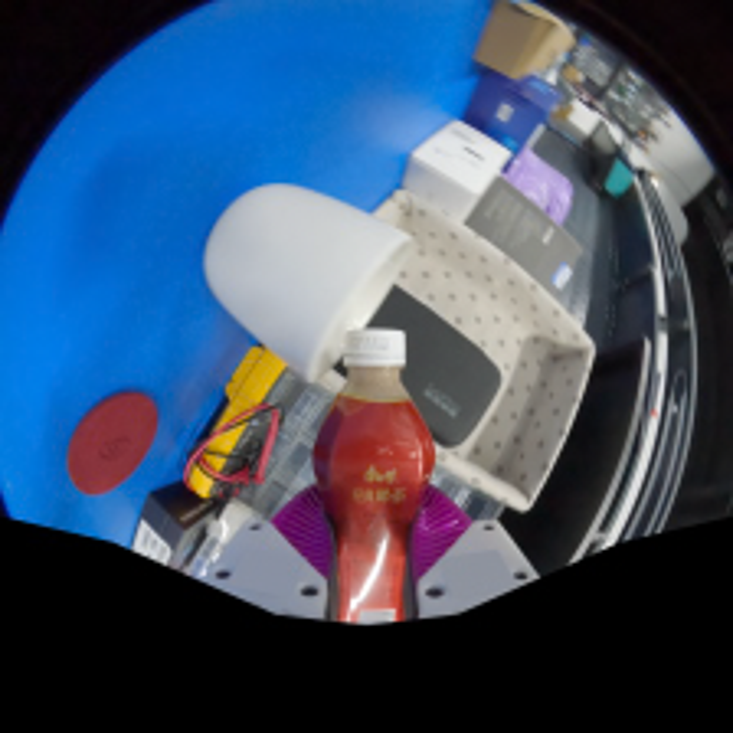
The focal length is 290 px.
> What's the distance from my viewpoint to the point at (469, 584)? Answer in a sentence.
Its depth is about 5.8 centimetres.
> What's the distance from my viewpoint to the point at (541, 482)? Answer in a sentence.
Its depth is about 27.1 centimetres.
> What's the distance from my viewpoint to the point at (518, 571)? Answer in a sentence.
Its depth is about 5.9 centimetres.
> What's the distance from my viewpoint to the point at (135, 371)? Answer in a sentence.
Its depth is about 11.8 centimetres.
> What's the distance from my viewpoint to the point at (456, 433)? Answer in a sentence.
Its depth is about 27.1 centimetres.
